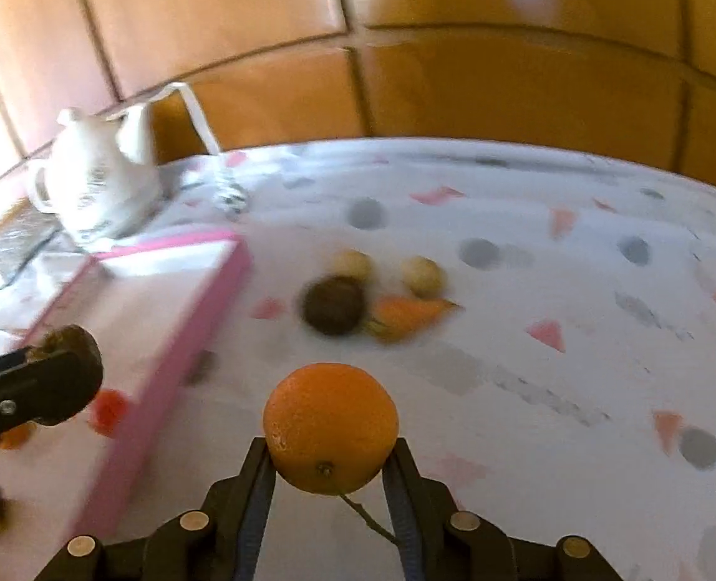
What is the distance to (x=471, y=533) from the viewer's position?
6.8 centimetres

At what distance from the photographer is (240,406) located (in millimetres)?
196

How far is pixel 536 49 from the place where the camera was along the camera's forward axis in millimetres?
320

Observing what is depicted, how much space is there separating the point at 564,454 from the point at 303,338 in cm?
16.2

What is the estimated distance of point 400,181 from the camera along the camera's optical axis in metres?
0.380

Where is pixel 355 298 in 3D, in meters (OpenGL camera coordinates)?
(-0.002, -0.005, -0.229)

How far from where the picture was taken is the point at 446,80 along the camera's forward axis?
37.6 cm

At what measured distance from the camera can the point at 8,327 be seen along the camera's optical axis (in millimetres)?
328

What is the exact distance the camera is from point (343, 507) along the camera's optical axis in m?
0.147

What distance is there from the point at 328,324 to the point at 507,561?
17.6cm

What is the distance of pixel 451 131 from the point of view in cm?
41.2

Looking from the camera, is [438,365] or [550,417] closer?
[550,417]

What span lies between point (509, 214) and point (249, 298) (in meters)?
0.209

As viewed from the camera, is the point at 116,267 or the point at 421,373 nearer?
the point at 421,373

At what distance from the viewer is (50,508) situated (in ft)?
0.468

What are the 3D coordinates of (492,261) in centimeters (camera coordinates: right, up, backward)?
(9.8, 2.3, -26.9)

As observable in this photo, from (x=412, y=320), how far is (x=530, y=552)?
163mm

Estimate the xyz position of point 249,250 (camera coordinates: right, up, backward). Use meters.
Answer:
(-0.091, 0.035, -0.317)

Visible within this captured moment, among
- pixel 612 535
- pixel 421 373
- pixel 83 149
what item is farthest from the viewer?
pixel 83 149

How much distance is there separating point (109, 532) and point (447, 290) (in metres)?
0.248

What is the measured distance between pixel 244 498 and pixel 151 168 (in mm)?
487

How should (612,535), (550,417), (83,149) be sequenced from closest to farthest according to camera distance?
(612,535) → (550,417) → (83,149)

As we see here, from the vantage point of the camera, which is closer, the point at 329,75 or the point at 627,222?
the point at 627,222
